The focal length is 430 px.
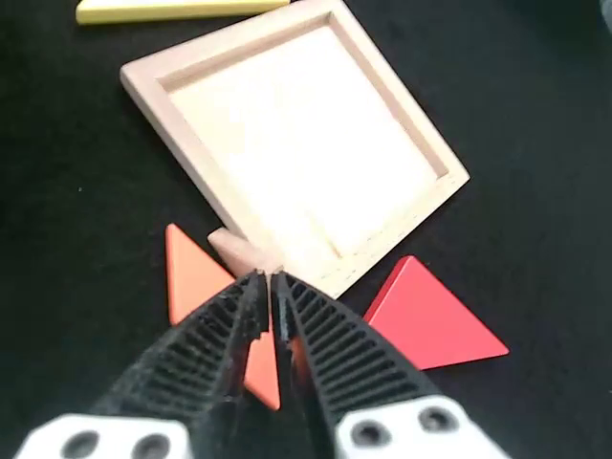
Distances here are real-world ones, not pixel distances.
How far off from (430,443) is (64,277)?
0.12 m

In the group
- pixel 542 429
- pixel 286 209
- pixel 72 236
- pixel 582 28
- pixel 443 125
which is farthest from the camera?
pixel 582 28

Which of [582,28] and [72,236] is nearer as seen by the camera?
[72,236]

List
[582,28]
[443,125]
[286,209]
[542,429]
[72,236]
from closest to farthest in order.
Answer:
[72,236] → [286,209] → [542,429] → [443,125] → [582,28]

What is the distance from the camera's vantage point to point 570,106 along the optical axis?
0.29 m

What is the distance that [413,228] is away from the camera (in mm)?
196

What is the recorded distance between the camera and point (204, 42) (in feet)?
0.59

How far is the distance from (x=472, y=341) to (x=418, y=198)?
2.70 inches

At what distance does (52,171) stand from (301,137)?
0.320 ft

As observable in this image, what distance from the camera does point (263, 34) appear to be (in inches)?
7.66

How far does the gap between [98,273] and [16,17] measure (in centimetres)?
9.9

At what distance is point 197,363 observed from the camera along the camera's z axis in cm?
9.2

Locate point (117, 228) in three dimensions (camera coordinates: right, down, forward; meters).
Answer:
(-0.063, 0.002, 0.150)

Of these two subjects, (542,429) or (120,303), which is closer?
(120,303)

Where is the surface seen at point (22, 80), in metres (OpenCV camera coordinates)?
(-0.097, -0.049, 0.151)

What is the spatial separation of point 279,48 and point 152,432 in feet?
0.57

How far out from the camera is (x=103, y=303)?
14.1 cm

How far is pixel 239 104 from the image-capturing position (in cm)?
18.3

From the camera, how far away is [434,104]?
9.31 inches

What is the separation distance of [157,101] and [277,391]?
113 mm

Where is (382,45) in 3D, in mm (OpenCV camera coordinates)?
(44, -95, 233)

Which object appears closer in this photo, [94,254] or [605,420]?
[94,254]

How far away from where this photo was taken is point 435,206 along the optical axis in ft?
0.68
